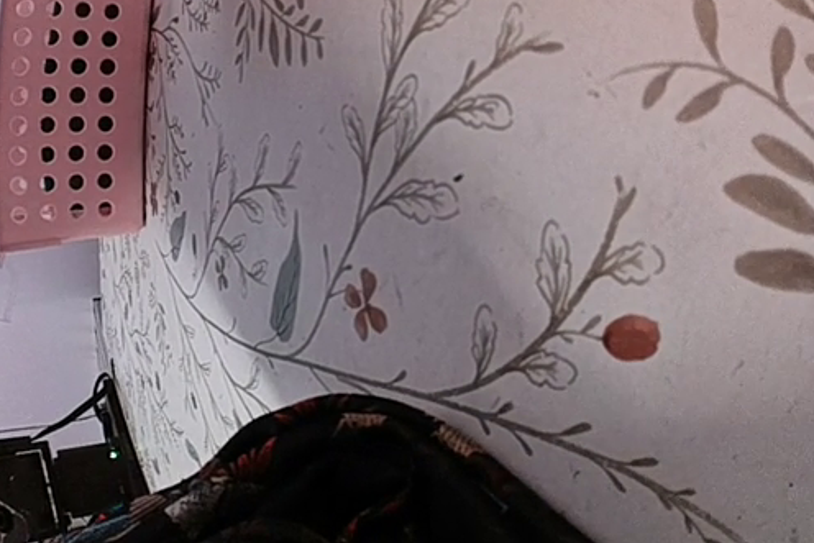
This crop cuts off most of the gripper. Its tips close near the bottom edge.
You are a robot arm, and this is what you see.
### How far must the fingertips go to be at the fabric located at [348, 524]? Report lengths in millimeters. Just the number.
17

